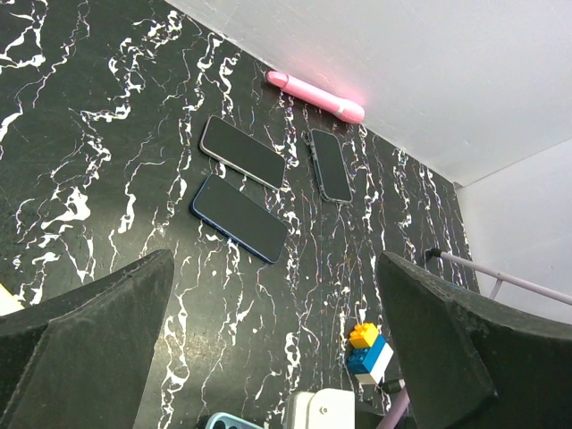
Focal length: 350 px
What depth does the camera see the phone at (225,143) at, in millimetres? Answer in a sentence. From the lens, the phone at (225,143) is about 534 millimetres away.
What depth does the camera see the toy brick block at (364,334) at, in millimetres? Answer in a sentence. From the lens, the toy brick block at (364,334) is about 517 millimetres away.
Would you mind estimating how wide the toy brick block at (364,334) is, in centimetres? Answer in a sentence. The toy brick block at (364,334) measures 4.3 centimetres across.
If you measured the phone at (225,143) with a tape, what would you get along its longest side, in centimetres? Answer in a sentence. In real life, the phone at (225,143) is about 14.5 centimetres long.
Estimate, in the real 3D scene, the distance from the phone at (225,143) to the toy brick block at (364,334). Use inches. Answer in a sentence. The straight-line distance between the phone at (225,143) and the toy brick block at (364,334) is 13.9 inches.
